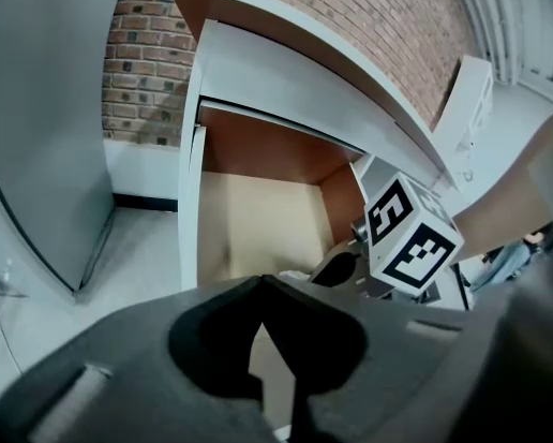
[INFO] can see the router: no
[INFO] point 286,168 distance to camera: 0.300 metres
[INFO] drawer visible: yes
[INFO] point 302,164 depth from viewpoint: 0.293 metres
